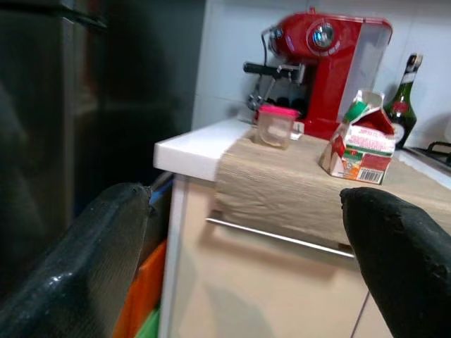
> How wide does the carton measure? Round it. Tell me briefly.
In reality, the carton is 0.07 meters wide.
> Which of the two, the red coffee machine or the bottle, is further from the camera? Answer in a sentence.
Looking at the red coffee machine and the bottle, the one further back is the bottle.
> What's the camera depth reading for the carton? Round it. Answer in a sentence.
The carton has a depth from the camera of 0.36 meters.
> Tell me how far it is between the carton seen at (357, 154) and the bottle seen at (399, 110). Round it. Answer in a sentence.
In the real scene, the carton seen at (357, 154) and the bottle seen at (399, 110) are separated by 0.47 meters, point to point.
